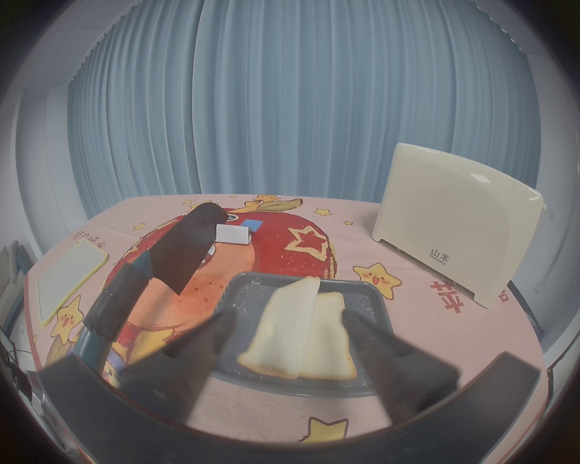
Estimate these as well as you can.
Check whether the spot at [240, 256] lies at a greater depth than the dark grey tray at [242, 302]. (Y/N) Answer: Y.
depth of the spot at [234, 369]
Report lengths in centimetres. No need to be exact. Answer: Around 9 cm.
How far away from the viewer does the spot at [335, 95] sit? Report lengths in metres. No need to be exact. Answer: Around 0.62 m.
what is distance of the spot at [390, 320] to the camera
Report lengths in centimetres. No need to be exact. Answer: Around 11 cm.
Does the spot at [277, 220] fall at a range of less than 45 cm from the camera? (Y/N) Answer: Y.
